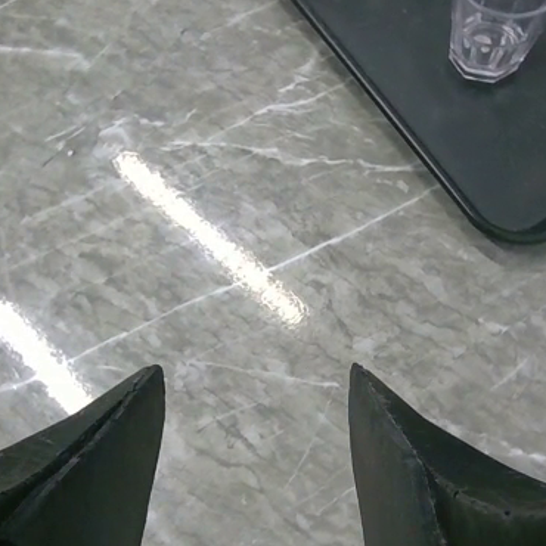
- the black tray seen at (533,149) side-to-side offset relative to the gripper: 16.8 centimetres to the right
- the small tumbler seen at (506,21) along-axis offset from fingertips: 26.4 centimetres
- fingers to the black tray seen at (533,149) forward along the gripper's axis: 23.2 centimetres
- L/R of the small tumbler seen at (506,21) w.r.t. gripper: Right
